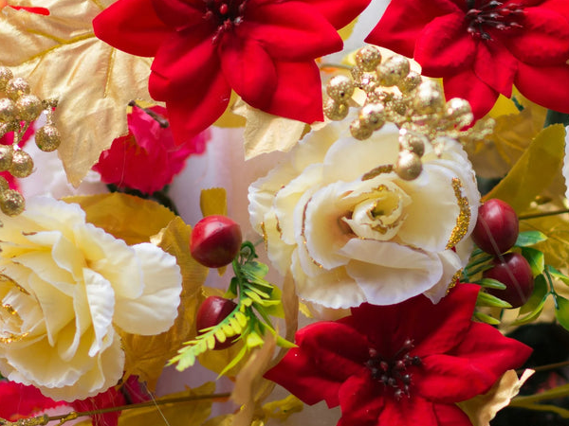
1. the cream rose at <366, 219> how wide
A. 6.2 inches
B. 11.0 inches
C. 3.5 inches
C.
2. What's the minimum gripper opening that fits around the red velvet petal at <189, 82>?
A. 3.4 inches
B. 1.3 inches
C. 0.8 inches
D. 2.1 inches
B.
